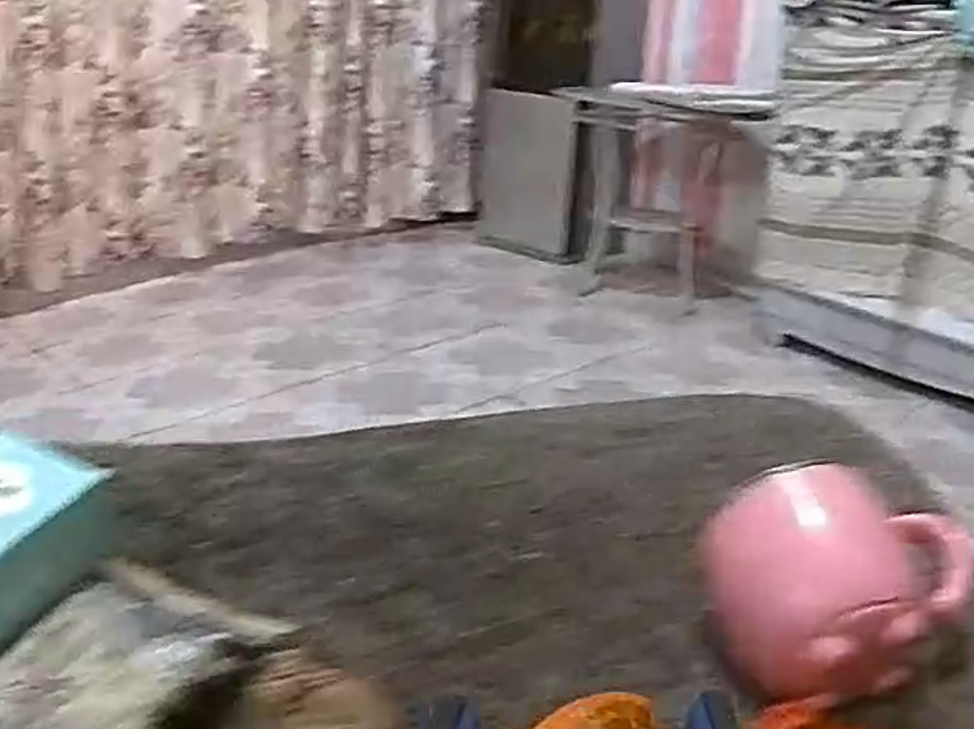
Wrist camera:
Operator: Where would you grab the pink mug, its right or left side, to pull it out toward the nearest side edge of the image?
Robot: right
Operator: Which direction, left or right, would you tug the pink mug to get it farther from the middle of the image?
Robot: right
